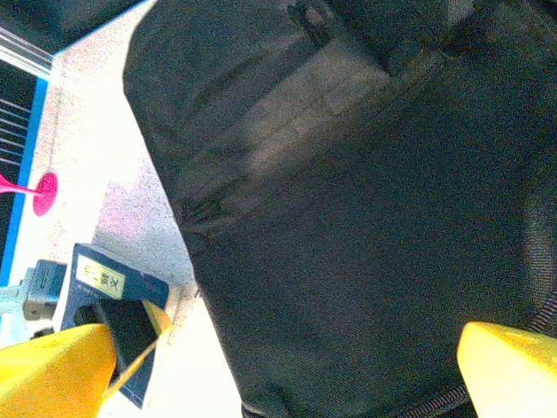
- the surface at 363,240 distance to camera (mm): 214
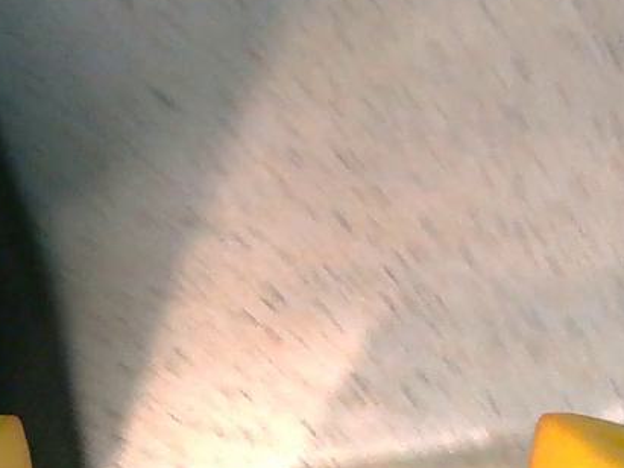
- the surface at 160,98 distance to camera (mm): 170
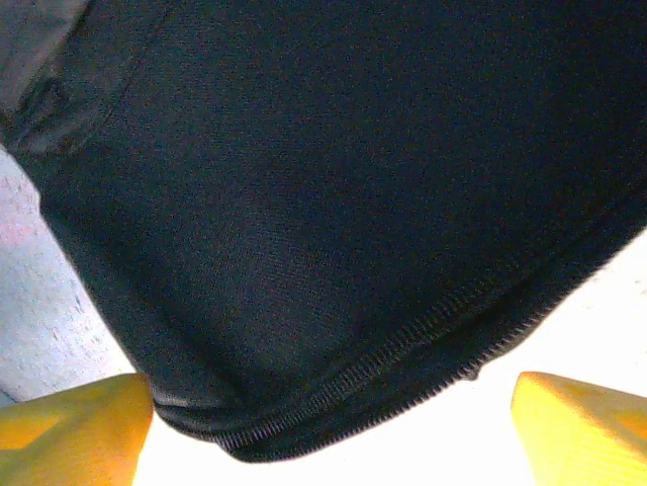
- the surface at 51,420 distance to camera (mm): 70
